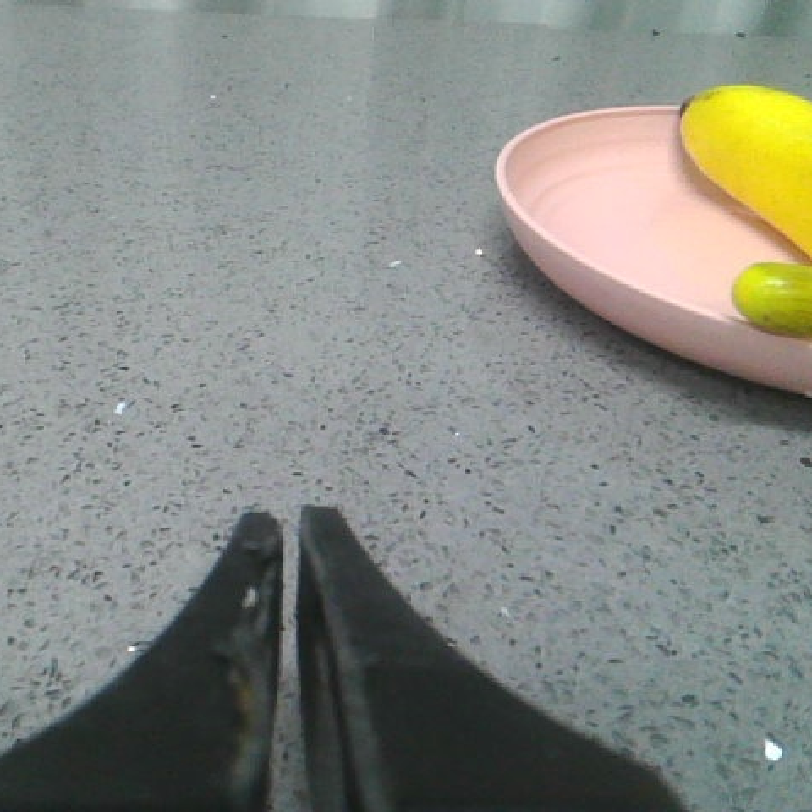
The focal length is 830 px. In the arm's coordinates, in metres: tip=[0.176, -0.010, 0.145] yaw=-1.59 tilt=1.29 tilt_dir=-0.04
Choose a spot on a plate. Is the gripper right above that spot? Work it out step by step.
Plate: at (601, 222)
Where the gripper would land: (262, 763)
Error right in the image ≈ 0.126 m
Error up in the image ≈ 0.218 m
Image right, in the arm's axes = (cos(yaw), sin(yaw)) = (cos(-1.59), sin(-1.59)) = (-0.019, -1.000)
Image up, in the arm's axes = (-sin(yaw), cos(yaw)) = (1.000, -0.019)
Move = error right * image right + error up * image up = 0.126 * (-0.019, -1.000) + 0.218 * (1.000, -0.019) = (0.216, -0.130) m
Goal = tip + move = (0.176, -0.010) + (0.216, -0.130) = (0.392, -0.140) m
Length of the move = sqrt(0.216^2 + (-0.130)^2) = 0.252 m
Lined up (within 0.02 m)? 0.252 >= 0.02, so no
